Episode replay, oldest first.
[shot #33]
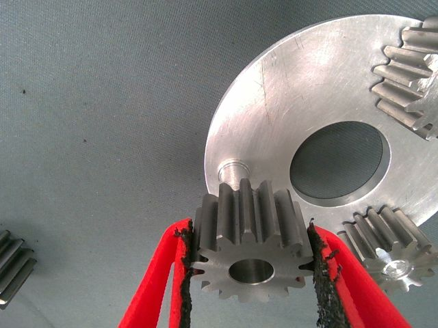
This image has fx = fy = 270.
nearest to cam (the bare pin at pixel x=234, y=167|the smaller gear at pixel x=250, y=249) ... smaller gear
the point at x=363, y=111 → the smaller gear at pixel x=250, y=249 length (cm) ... 9
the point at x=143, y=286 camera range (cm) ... 7
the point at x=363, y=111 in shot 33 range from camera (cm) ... 12
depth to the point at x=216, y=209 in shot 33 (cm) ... 9
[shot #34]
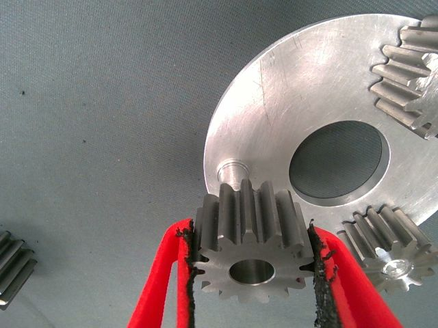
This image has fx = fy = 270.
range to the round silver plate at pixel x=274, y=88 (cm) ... 12
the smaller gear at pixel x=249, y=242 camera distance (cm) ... 8
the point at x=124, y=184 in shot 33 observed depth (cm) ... 15
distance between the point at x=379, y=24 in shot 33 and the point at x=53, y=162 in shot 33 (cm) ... 17
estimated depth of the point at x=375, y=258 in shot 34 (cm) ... 13
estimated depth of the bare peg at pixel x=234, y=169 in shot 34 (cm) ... 13
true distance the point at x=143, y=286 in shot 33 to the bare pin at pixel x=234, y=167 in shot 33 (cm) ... 8
